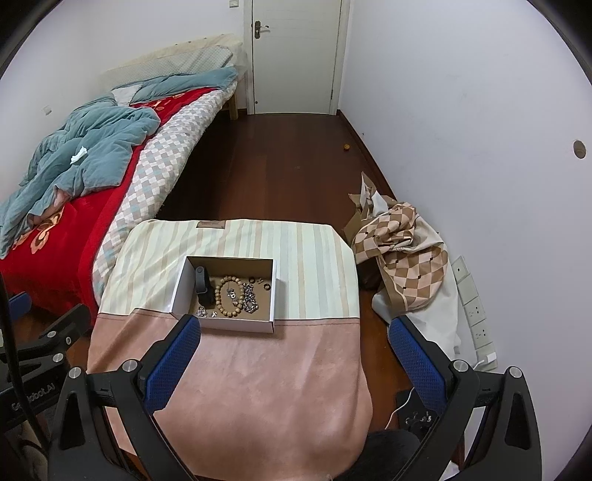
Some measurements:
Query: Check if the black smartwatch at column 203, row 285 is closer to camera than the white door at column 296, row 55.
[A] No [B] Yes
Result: B
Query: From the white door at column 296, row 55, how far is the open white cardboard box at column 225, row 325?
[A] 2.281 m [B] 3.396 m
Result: A
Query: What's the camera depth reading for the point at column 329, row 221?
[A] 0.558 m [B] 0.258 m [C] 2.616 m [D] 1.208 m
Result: D
